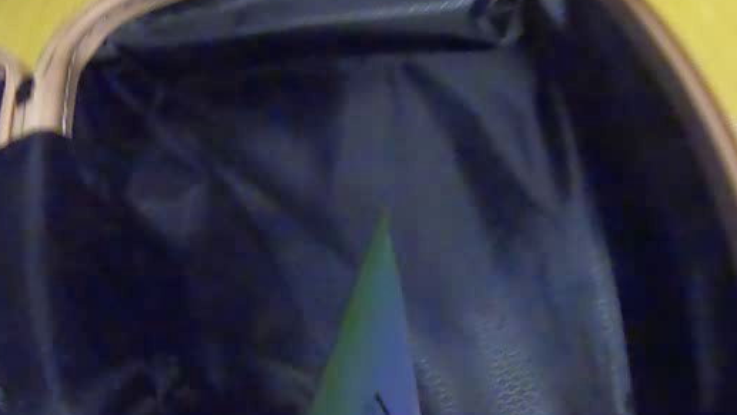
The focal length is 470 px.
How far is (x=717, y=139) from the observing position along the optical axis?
6.68 inches

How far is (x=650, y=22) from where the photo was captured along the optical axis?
188 millimetres

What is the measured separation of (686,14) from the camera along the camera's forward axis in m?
0.21

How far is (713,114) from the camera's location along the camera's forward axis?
0.566 ft

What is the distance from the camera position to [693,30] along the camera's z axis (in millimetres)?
204
